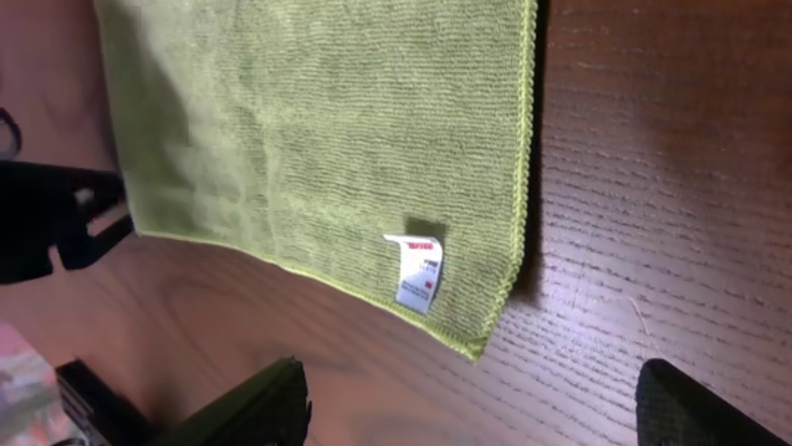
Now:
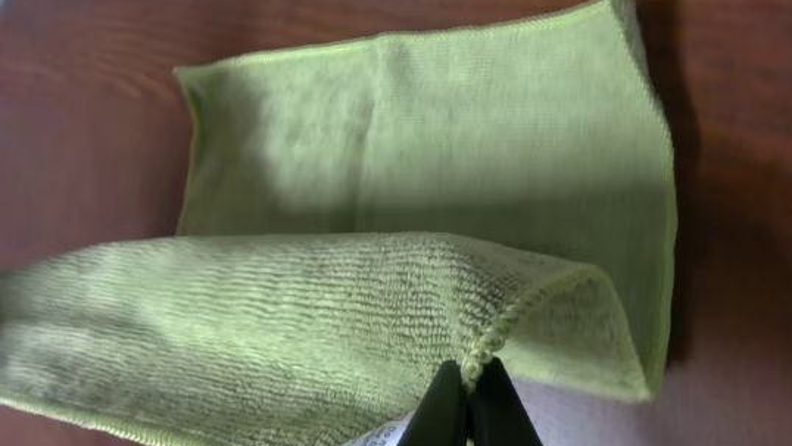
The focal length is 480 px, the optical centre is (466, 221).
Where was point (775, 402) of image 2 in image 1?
[631, 159]
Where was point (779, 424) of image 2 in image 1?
[636, 179]
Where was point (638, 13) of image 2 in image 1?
out of view
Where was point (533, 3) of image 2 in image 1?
out of view
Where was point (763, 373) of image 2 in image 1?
[619, 132]
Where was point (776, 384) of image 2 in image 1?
[632, 141]
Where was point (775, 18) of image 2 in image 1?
out of view
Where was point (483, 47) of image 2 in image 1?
out of view
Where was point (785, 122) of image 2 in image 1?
out of view
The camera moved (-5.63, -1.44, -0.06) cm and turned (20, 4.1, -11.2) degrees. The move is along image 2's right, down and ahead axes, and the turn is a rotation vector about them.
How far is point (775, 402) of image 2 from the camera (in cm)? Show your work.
In image 1: (631, 159)
Lens distortion: small
Corrected for the turn = (631, 159) rotated by (-20, -4.1, 11.2) degrees = (590, 358)
Parallax in x = 590 − 775 = -185 px
Pixels from centre = 590 − 466 = 124 px
Depth = (focal length × move right − pixels from centre × move ahead) / parallax = (480 × (-5.63) − 124 × (-0.06)) / (-185) = (-2702.4 − (-7.44)) / (-185) = -2694.96 / (-185) = 14.6 cm
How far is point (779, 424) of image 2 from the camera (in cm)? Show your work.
In image 1: (636, 179)
Lens distortion: small
Corrected for the turn = (636, 179) rotated by (-20, -4.1, 11.2) degrees = (593, 380)
Parallax in x = 593 − 779 = -186 px
Pixels from centre = 593 − 466 = 127 px
Depth = (focal length × move right − pixels from centre × move ahead) / parallax = (480 × (-5.63) − 127 × (-0.06)) / (-186) = (-2702.4 − (-7.62)) / (-186) = -2694.78 / (-186) = 14.5 cm
